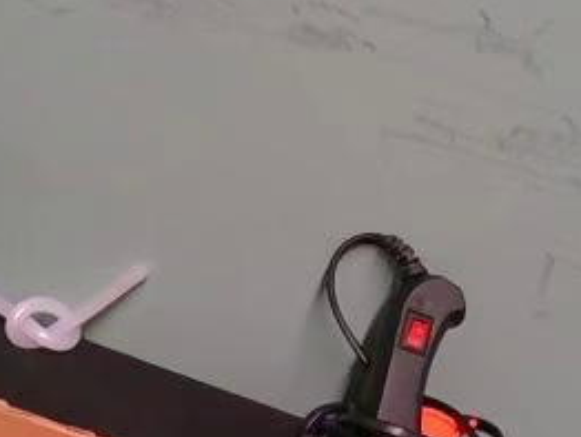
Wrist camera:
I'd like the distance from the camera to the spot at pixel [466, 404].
35.7cm
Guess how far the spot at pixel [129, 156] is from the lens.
35.0cm
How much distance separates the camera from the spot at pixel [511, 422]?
35.7cm
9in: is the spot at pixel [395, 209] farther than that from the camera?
yes
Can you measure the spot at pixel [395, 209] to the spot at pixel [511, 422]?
10.6cm
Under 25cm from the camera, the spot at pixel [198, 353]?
no
